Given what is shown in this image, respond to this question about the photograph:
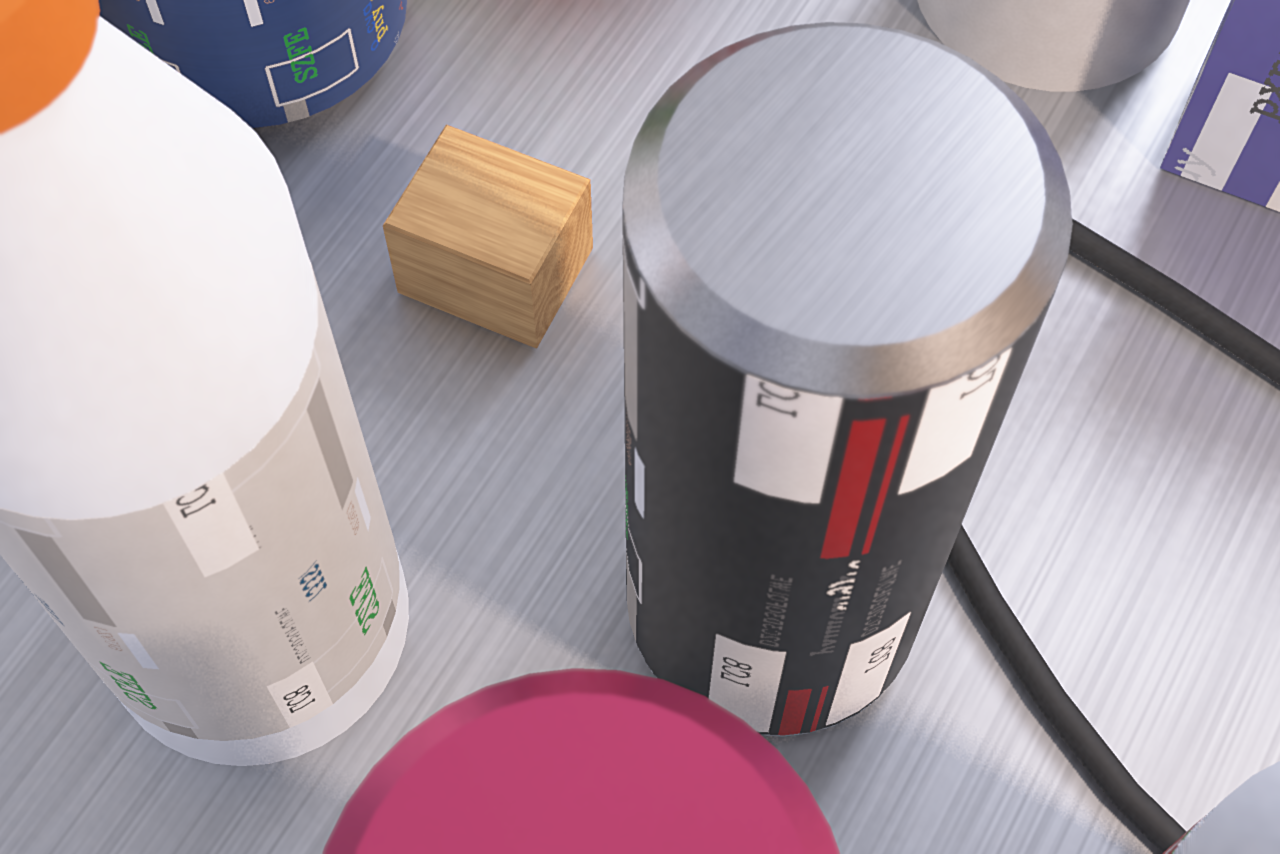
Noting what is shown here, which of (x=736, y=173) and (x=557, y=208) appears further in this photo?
(x=557, y=208)

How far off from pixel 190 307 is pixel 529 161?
14.8 cm

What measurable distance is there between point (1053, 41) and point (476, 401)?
14.1 centimetres

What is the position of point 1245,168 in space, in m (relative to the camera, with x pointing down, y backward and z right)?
(-0.052, -0.357, 0.123)

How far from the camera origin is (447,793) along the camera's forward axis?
172 millimetres

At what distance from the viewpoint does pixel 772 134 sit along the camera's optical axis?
20.8 centimetres

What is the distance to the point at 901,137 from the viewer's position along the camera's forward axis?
0.208 metres

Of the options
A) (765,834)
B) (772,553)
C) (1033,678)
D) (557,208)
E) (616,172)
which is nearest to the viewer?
(765,834)

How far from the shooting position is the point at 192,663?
10.36 inches

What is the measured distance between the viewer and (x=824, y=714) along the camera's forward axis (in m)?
0.301

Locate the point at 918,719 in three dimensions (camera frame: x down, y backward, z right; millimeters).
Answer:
(52, -314, 50)

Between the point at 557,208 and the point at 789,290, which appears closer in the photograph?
the point at 789,290

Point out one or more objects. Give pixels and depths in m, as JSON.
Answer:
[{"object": "can", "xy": [820, 353], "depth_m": 0.195}]

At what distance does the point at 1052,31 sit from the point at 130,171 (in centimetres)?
22.9

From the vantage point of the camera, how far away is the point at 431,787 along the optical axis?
0.564 ft

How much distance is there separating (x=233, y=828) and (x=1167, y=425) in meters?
0.189

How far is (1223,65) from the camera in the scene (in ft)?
1.104

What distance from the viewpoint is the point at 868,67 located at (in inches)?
8.37
